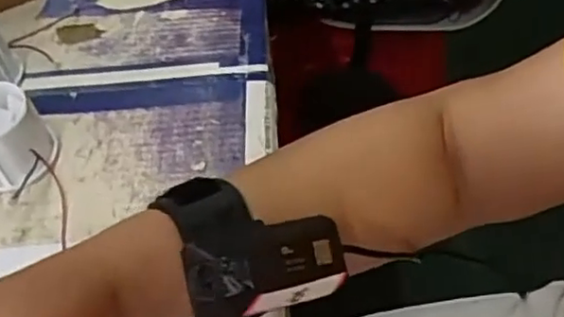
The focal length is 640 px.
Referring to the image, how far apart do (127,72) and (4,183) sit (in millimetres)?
121

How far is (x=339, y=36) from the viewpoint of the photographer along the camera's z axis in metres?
0.910

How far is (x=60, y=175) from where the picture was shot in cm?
42.8

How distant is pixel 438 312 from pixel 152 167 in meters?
0.256

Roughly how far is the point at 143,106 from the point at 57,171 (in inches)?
2.96

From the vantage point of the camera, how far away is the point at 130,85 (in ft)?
1.561

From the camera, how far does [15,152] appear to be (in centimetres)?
40.7

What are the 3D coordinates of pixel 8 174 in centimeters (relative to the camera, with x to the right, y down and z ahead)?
(-17.4, 0.9, 41.2)

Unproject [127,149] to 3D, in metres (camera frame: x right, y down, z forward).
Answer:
(-0.106, -0.007, 0.440)

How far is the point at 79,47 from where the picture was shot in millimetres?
506

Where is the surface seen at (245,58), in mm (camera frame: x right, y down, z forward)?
(-28, -77, 481)

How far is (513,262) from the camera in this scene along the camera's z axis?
521mm

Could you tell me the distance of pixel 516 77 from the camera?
33.3cm

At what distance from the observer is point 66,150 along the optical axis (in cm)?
44.3

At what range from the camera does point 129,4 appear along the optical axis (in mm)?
530
